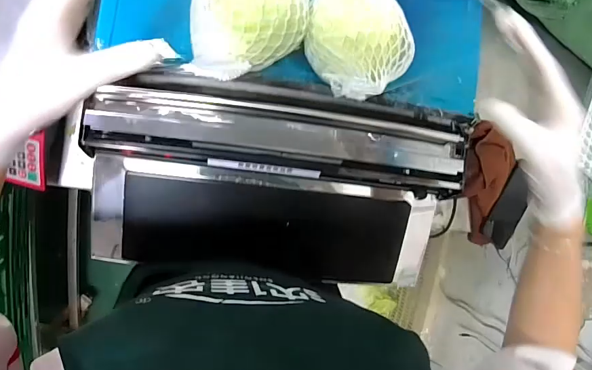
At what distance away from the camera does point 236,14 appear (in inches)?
13.48

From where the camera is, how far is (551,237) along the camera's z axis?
0.319m

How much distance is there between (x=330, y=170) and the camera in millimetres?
547

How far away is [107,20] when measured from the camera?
41.6 centimetres

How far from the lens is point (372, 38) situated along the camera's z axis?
1.222 ft

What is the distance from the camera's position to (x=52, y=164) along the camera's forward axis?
1.857ft

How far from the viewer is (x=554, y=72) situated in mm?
267

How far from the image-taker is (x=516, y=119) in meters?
0.274

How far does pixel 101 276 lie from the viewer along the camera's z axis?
4.257 ft

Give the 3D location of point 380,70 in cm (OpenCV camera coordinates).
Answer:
(8.4, -11.2, 39.5)
